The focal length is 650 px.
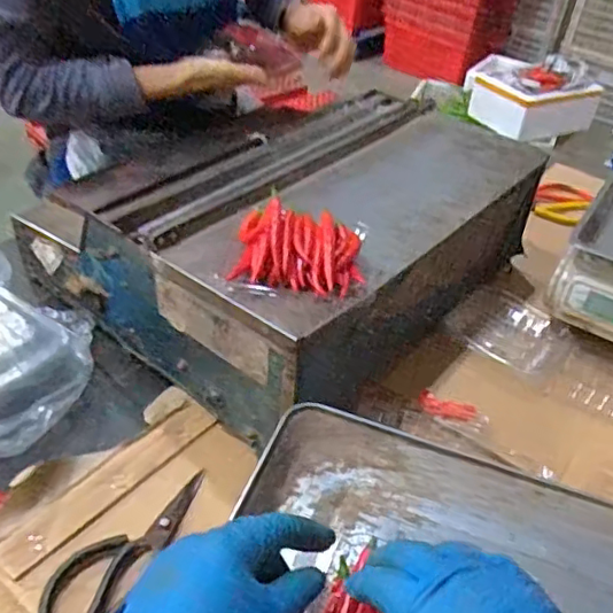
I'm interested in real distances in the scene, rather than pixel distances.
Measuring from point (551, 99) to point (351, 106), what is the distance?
1712 millimetres

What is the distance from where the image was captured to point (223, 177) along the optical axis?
693 millimetres

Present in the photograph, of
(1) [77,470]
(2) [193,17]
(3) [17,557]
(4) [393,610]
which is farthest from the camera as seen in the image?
(2) [193,17]

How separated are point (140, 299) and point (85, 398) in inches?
4.54

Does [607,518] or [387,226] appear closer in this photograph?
[607,518]

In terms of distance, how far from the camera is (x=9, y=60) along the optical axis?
0.798m

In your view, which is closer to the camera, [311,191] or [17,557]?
[17,557]

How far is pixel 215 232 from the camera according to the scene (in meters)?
0.589

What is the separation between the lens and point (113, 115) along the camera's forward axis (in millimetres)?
835

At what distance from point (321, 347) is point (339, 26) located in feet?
1.657

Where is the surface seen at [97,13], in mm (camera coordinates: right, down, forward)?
(-263, -369, 813)

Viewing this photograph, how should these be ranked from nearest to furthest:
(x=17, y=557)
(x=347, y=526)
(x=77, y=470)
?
(x=347, y=526) → (x=17, y=557) → (x=77, y=470)

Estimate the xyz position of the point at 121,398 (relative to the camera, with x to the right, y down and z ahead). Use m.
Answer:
(-0.192, 0.096, 0.669)

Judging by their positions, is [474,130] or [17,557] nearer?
[17,557]

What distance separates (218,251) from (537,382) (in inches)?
14.79

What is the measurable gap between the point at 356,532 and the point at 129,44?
0.689 m

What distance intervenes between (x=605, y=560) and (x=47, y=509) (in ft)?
1.425

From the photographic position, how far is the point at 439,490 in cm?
47.4

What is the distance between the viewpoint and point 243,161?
28.59 inches

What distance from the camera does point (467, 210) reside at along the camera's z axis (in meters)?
0.678

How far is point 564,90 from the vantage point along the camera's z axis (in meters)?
2.297

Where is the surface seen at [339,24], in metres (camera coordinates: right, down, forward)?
(0.042, -0.366, 0.840)

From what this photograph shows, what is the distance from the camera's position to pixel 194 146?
0.886 metres
